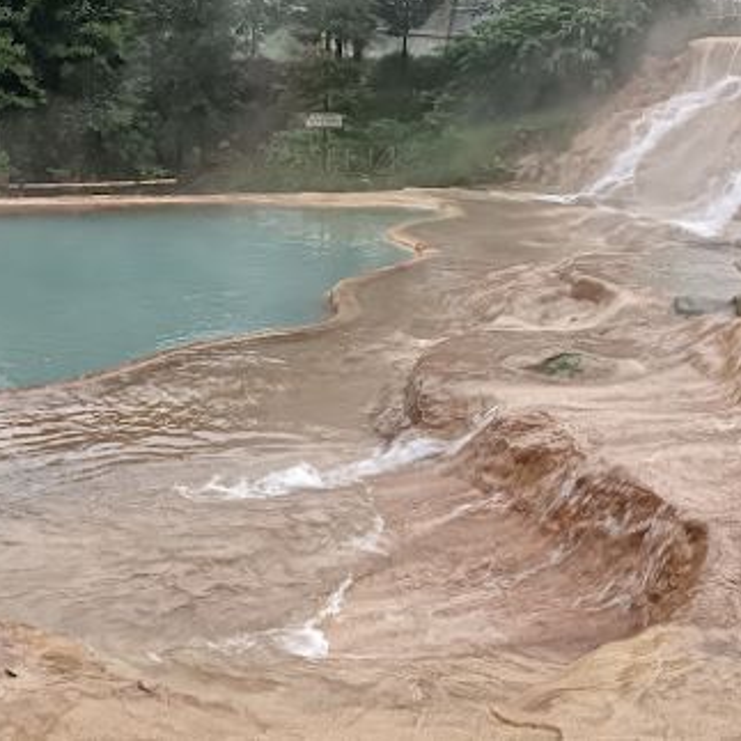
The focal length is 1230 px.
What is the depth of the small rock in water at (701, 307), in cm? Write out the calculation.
Edge pixels: (671, 306), (731, 306)
Actual size ≈ 41.1 cm
Apparent size = 731 - 671 = 60 px
Depth = focal length · actual size / apparent size = 1230 · 41.1 / 60 = 842.5 cm
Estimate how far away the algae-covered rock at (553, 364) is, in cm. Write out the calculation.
Edge pixels: (529, 367), (583, 367)
Actual size ≈ 33.3 cm
Apparent size = 583 - 529 = 54 px
Depth = focal length · actual size / apparent size = 1230 · 33.3 / 54 = 758.5 cm
